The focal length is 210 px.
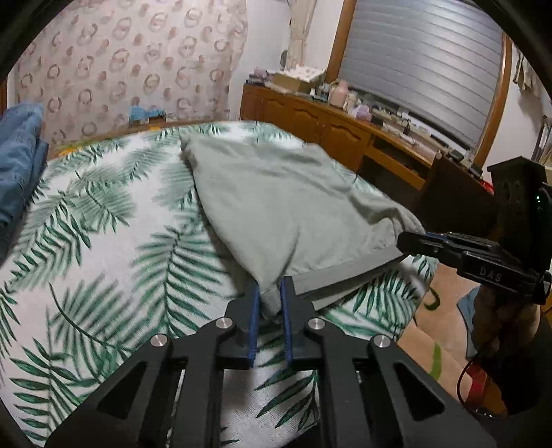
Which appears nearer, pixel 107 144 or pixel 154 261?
pixel 154 261

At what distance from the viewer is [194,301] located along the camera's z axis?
0.456ft

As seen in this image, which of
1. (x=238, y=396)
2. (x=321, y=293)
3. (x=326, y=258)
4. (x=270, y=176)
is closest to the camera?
(x=238, y=396)

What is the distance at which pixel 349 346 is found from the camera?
0.213 ft

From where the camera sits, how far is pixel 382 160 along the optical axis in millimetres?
1190

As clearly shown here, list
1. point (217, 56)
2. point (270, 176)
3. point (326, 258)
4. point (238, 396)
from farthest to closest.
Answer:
point (217, 56), point (270, 176), point (326, 258), point (238, 396)

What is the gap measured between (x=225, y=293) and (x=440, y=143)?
1.76 meters

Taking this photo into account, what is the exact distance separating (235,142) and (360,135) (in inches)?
49.47

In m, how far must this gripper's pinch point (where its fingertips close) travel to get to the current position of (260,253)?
0.04

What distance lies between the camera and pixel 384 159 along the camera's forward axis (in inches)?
46.18

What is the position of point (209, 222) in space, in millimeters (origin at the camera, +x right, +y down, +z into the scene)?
(-59, -10, 201)

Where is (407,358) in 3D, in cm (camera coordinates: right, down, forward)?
(4.6, 4.3, 5.2)

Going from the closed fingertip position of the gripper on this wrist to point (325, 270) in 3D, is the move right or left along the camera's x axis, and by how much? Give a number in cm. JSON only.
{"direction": "right", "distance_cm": 3.9}

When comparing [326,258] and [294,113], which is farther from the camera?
[294,113]

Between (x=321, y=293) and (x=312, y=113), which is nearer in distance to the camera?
(x=321, y=293)

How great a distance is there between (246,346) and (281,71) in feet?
7.39

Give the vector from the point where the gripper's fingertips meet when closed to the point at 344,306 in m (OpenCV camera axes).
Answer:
(0.060, 0.026, 0.029)

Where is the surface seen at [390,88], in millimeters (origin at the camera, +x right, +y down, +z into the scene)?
(996, -1209, 1282)

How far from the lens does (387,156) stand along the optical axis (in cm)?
114.4

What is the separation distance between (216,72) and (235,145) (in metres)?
2.02

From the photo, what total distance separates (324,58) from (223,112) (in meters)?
1.20

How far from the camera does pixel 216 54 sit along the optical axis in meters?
1.48

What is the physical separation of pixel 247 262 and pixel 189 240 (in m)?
0.06

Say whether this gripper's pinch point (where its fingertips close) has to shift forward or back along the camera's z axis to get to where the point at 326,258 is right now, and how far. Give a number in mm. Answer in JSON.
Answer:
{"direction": "forward", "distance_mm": 50}

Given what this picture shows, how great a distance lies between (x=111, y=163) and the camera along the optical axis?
25.0 centimetres

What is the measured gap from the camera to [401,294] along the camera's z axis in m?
0.18

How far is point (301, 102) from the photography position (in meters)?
1.50
